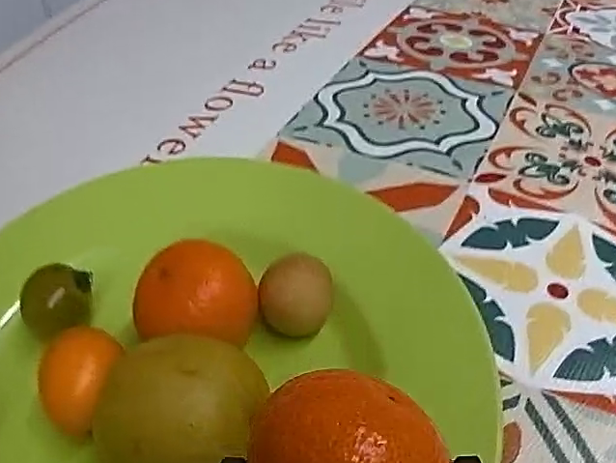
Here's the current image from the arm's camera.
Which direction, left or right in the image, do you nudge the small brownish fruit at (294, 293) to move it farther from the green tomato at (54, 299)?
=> right
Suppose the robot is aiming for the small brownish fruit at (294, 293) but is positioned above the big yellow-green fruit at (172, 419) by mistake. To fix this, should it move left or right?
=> right
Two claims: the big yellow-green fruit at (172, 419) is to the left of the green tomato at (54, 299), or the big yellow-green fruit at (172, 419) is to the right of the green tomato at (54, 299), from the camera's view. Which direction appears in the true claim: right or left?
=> right
